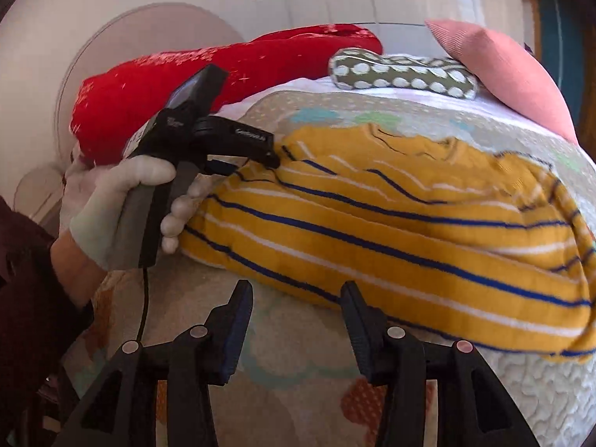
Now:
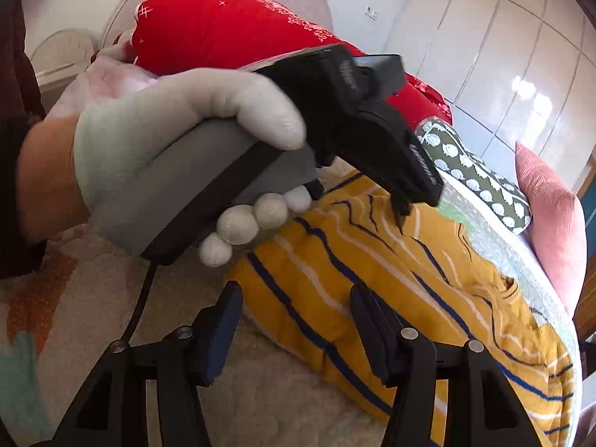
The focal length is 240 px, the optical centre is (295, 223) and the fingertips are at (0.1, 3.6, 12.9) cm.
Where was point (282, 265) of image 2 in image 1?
[215, 231]
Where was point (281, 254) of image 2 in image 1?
[210, 224]
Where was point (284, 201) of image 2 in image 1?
[185, 197]
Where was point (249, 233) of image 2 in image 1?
[179, 226]
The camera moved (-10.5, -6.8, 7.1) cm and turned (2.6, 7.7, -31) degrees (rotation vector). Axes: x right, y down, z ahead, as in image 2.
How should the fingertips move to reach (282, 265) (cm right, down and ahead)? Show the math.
Match in image 1: (215, 231)
Lens distortion: too large to triangulate
Depth by eye: about 13.8 cm
Right of the camera = (x - centre x) * depth / focal length = (282 - 295) * 13.8 / 240 = -0.7 cm
Down from the camera = (y - centre y) * depth / focal length = (265 - 223) * 13.8 / 240 = 2.4 cm
From the fingertips = (right, down, depth) - fingertips = (-0.7, 2.4, 13.8) - (0.1, 3.6, 12.9) = (-0.8, -1.2, 0.9) cm
Between the fingers? maybe
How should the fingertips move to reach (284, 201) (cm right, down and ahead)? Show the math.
Match in image 1: (185, 197)
Lens distortion: too large to triangulate
Depth by eye: about 12.1 cm
Right of the camera = (x - centre x) * depth / focal length = (284 - 295) * 12.1 / 240 = -0.6 cm
Down from the camera = (y - centre y) * depth / focal length = (201 - 223) * 12.1 / 240 = -1.1 cm
From the fingertips = (right, down, depth) - fingertips = (-0.6, -1.1, 12.1) - (0.1, 3.6, 12.9) = (-0.7, -4.7, -0.8) cm
Between the fingers? no
